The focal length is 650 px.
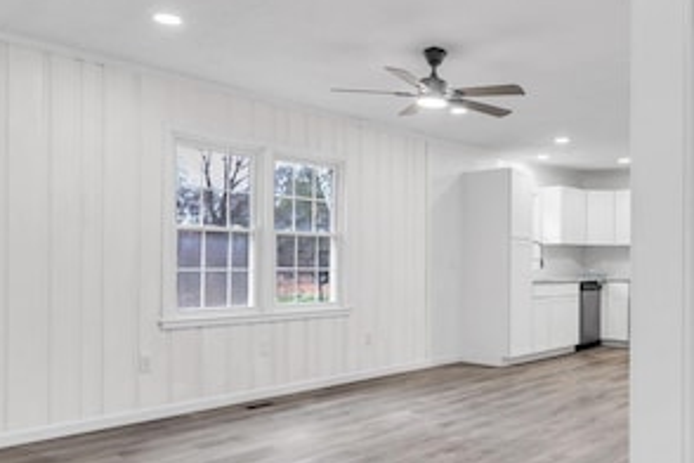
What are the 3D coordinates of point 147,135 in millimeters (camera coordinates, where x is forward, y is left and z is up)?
(5049, 1420, 675)

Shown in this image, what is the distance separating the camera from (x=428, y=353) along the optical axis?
7062 mm

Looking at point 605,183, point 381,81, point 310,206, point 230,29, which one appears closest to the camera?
point 230,29

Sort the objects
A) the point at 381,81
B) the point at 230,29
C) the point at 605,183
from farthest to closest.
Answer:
the point at 605,183, the point at 381,81, the point at 230,29

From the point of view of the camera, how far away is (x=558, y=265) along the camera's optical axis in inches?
371

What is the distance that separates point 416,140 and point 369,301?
6.05 ft

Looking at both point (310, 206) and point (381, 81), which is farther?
point (310, 206)

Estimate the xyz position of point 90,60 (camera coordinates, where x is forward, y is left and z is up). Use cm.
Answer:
(477, 170, 114)

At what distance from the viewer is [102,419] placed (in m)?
4.63

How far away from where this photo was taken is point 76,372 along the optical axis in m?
4.55

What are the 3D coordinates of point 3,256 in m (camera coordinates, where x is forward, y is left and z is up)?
(4.35, 2.10, -0.18)

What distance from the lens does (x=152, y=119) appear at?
5075 mm

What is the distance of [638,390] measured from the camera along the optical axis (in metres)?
1.68

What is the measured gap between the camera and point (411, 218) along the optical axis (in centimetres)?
698

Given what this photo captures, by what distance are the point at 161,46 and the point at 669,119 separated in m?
3.66

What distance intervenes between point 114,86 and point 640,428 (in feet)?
14.1

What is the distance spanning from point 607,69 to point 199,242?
134 inches

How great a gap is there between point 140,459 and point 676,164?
3.38 meters

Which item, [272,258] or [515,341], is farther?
[515,341]

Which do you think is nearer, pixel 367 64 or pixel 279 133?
pixel 367 64

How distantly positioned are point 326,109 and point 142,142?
174 centimetres

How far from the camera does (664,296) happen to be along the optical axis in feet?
5.37

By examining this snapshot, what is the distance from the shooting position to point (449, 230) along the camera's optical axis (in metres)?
7.44
